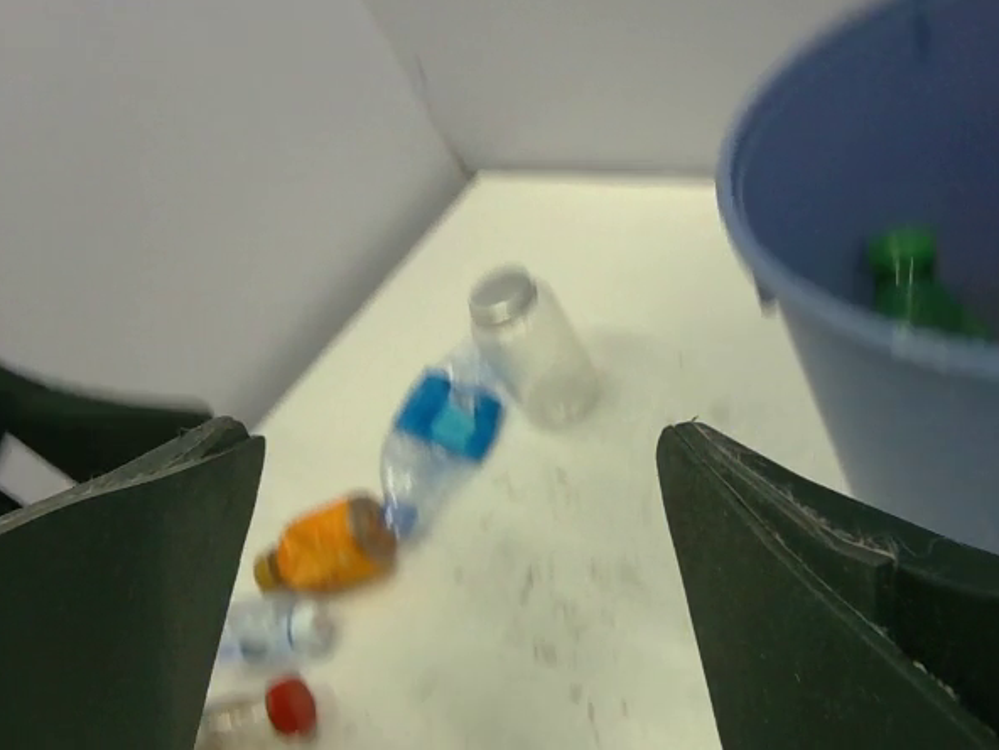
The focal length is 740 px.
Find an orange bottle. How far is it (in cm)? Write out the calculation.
Position in the image: (336, 548)
Edge pixels: (307, 514), (337, 589)
Span in pixels = √((337 − 307)² + (589 − 514)²) = 81 px
Physical span ≈ 6.4 cm
Depth = focal length × physical span ÷ span in pixels = 740 × 6.4 ÷ 81 = 58.5 cm
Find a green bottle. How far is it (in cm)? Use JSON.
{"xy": [917, 303], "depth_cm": 35.1}
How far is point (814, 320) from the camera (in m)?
0.231
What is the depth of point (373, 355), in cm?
81.9
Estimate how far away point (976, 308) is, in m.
0.367
